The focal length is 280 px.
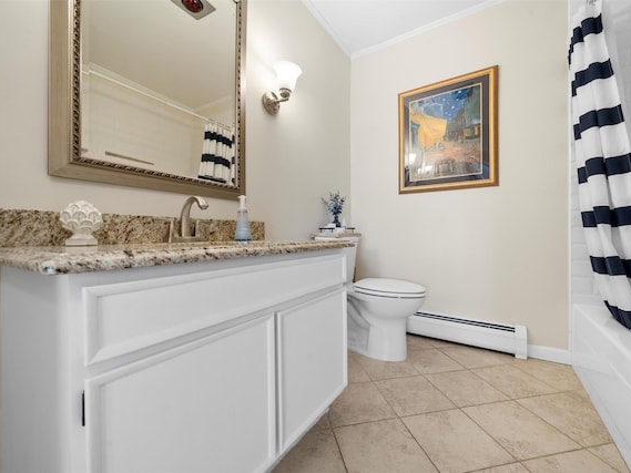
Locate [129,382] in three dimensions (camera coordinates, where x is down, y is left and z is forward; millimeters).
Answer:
(270, 342, 530)

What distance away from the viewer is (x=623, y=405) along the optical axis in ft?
3.16

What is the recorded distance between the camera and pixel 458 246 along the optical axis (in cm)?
203

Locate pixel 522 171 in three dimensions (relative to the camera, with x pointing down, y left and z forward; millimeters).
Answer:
(-433, -1376, 1801)

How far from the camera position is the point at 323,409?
1.05 metres

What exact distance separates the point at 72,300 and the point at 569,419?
5.99ft

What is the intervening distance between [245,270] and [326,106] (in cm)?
183

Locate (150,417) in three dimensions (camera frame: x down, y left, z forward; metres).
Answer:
(0.35, 0.32, 0.56)

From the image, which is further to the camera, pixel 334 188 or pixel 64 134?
pixel 334 188

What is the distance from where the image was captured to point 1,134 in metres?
0.76

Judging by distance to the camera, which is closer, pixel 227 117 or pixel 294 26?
pixel 227 117

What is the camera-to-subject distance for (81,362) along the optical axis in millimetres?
472

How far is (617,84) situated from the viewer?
1154mm

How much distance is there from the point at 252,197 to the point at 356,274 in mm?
1235

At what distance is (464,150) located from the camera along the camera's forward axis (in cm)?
199

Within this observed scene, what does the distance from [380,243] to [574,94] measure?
1470 mm

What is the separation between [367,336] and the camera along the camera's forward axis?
1.87 metres

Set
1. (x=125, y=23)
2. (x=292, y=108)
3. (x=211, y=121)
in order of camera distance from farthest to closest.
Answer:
(x=292, y=108)
(x=211, y=121)
(x=125, y=23)

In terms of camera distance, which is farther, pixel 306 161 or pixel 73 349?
pixel 306 161

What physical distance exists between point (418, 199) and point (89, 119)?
200 cm

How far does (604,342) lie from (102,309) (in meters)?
1.76

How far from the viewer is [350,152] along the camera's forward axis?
2.52 m

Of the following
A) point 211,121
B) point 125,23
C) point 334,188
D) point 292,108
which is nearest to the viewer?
point 125,23
